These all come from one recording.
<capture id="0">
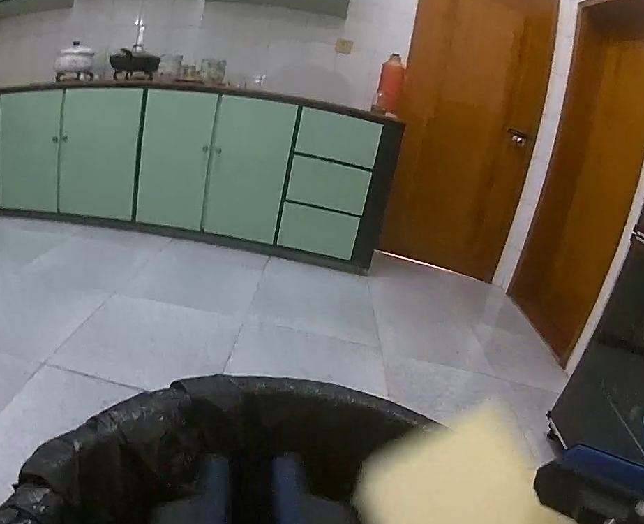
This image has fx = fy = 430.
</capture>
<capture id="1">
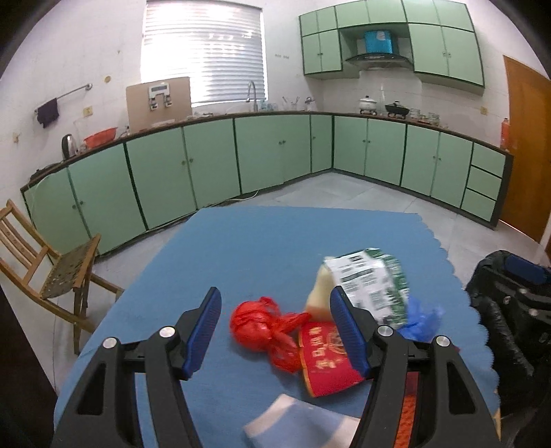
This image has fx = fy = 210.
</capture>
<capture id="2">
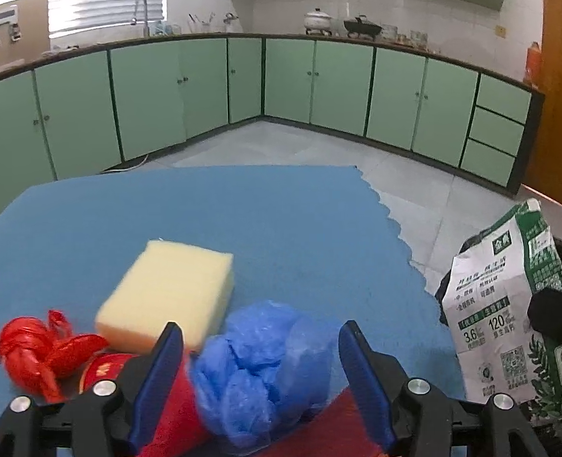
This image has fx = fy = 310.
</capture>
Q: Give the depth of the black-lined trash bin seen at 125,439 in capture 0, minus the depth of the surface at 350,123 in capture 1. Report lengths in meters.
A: -1.78
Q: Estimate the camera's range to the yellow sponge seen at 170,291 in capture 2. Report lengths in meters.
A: 0.19
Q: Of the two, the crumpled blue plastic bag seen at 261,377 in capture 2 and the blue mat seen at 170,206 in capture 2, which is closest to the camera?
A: crumpled blue plastic bag
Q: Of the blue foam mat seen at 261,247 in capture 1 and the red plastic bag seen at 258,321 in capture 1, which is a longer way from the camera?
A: blue foam mat
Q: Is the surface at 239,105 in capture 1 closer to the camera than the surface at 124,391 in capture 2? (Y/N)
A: N
